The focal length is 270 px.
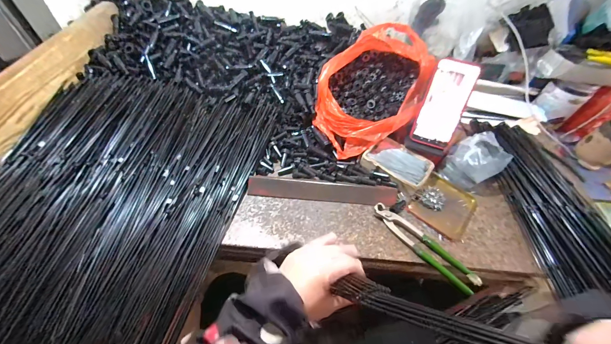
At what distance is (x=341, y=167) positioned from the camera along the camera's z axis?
56.4cm

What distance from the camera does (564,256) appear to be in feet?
1.456

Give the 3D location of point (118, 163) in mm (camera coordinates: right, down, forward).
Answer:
(-374, -16, 541)

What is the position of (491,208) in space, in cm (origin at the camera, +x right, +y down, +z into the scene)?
(36.9, 7.3, 53.0)

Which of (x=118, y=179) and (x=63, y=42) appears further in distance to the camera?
(x=63, y=42)

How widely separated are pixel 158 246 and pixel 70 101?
0.407 metres

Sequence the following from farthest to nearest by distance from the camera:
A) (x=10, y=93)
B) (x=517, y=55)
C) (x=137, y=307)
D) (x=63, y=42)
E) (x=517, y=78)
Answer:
(x=517, y=78) > (x=517, y=55) > (x=63, y=42) > (x=10, y=93) > (x=137, y=307)

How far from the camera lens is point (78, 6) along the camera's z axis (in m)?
0.713

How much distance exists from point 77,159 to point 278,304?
520 millimetres

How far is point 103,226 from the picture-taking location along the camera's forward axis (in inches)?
18.43

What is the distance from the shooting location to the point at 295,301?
10.32 inches

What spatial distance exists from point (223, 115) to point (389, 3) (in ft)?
1.801

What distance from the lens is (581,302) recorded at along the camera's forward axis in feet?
1.335

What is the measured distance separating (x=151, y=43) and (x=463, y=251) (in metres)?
0.863

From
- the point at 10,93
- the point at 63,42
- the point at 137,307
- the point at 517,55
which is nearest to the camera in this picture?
the point at 137,307

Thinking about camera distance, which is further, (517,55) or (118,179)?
(517,55)

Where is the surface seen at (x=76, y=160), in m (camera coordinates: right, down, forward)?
(-0.444, -0.022, 0.526)

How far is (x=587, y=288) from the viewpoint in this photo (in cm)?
41.1

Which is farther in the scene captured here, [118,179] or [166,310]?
[118,179]

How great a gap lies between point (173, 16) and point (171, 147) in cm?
41.6

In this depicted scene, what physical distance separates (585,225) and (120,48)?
42.00 inches

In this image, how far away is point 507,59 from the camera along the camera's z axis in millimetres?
707

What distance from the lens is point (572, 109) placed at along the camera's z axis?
689mm
